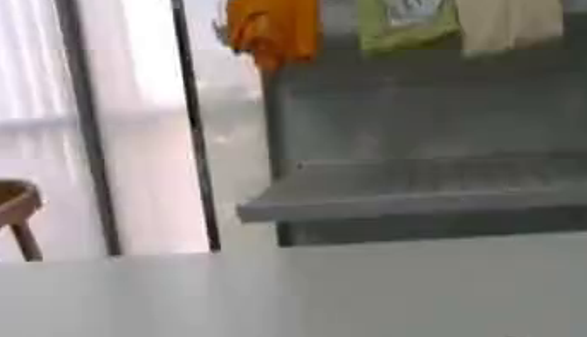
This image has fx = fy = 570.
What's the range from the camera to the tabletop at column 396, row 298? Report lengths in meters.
0.46
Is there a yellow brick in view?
No.
